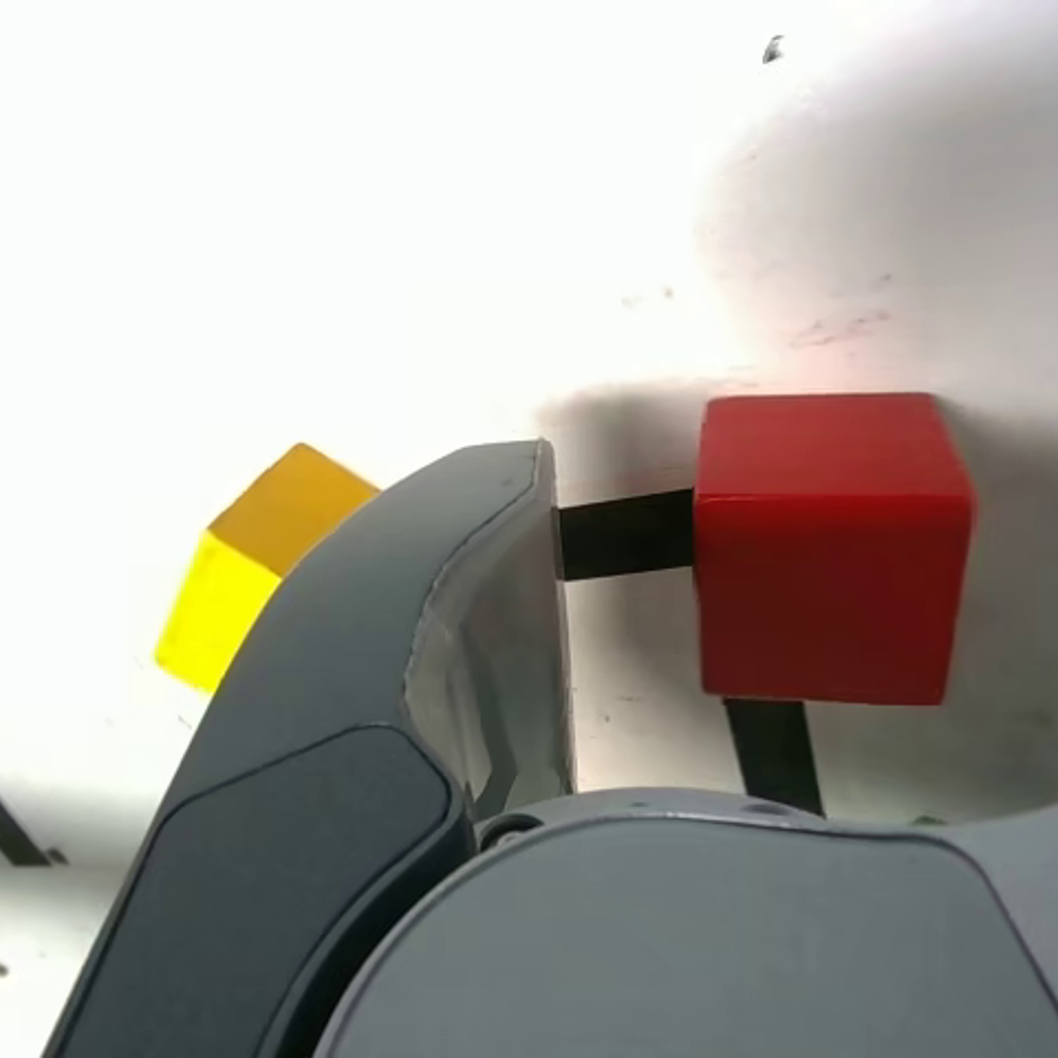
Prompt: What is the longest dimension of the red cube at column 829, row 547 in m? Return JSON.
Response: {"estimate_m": 0.054}

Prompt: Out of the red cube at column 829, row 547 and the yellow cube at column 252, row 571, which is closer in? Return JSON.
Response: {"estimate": "red cube"}

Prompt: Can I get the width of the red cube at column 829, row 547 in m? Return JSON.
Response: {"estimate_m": 0.038}

